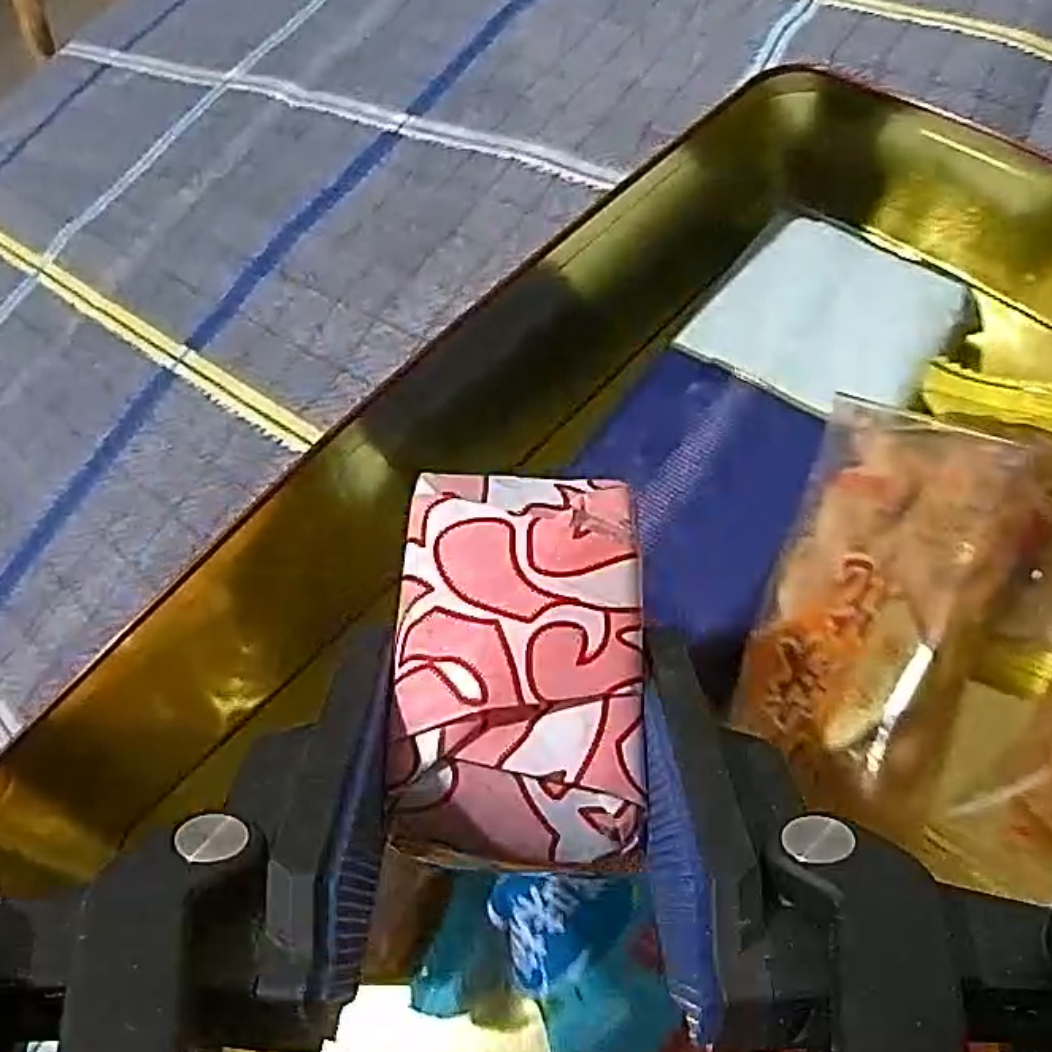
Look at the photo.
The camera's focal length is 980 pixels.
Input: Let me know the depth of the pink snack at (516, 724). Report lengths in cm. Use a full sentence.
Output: The pink snack at (516, 724) appears at a camera distance of 10.5 cm.
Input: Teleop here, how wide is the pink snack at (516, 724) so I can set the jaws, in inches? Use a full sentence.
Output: The real-world width of the pink snack at (516, 724) is close to 1.1 in.
